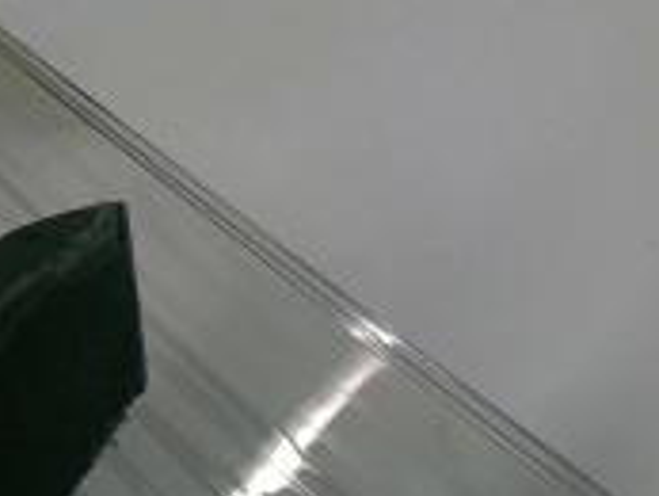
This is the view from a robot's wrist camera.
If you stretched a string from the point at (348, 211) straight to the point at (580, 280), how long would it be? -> approx. 0.061 m
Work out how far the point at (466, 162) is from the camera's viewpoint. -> approx. 0.222 m
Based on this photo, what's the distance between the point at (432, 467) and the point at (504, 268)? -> approx. 0.053 m
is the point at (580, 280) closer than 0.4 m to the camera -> yes
